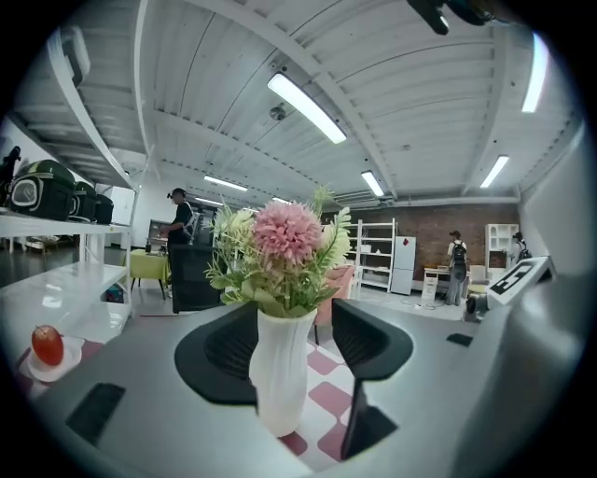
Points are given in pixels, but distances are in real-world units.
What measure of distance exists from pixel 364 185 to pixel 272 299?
4.298 metres

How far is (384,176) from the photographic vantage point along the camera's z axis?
2.664m

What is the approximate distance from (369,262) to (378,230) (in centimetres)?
106.6

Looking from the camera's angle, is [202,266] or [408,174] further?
[408,174]

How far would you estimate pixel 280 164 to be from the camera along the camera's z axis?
3082 mm

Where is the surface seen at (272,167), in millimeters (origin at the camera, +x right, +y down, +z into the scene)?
(-534, -1516, 3017)

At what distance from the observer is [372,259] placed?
13.223ft

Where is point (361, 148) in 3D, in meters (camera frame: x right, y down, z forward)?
(1.202, -1.568, 2.228)

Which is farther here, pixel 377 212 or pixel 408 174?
pixel 377 212

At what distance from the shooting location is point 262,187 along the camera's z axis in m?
4.581

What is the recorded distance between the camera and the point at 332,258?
13.8cm

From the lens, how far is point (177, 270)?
2.929ft

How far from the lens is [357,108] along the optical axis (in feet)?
4.624

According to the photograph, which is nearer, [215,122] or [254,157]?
[215,122]

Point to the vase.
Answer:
(279, 370)

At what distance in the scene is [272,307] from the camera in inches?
5.06

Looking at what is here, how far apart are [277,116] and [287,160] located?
1.620m

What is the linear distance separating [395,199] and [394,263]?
1965 mm
